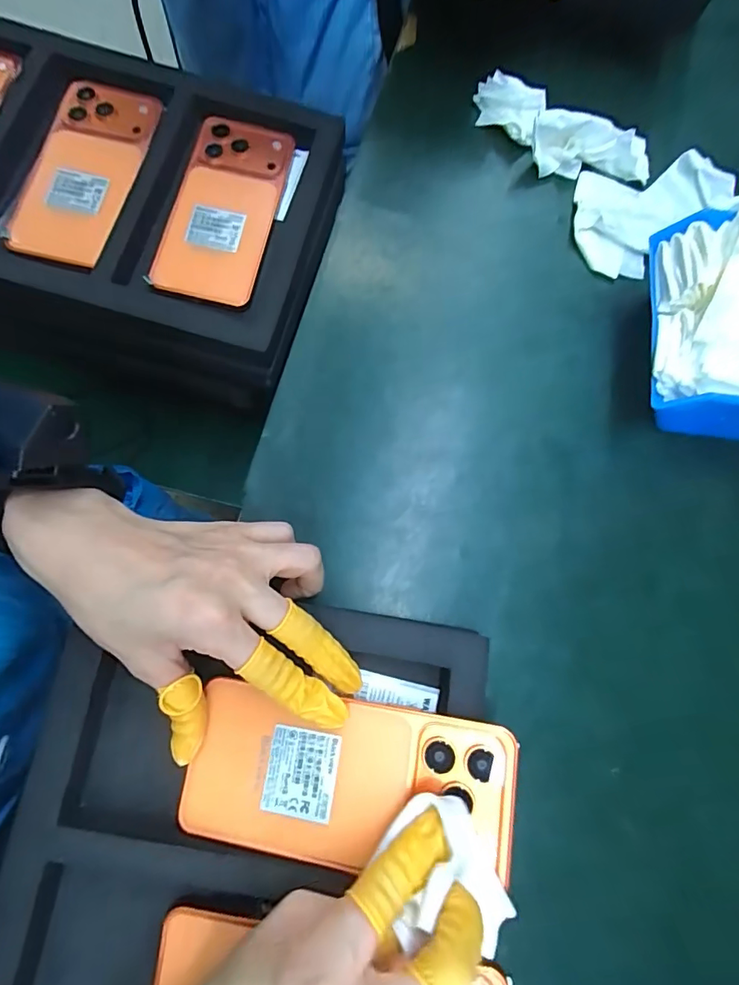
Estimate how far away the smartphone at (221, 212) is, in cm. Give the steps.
Edges: (250, 123), (195, 298)
True size across the view ≈ 14.7 cm
Apparent size = √((250 - 195)² + (298 - 123)²) = 183 px
Focal length ≈ 470 px
Distance from the camera = focal length × true size / apparent size = 470 × 14.7 / 183 = 37.8 cm
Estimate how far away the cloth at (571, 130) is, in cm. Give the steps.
Edges: (473, 101), (648, 179)
True size across the view ≈ 14.2 cm
Apparent size = √((648 - 473)² + (179 - 101)²) = 192 px
Distance from the camera = focal length × true size / apparent size = 470 × 14.2 / 192 = 34.8 cm
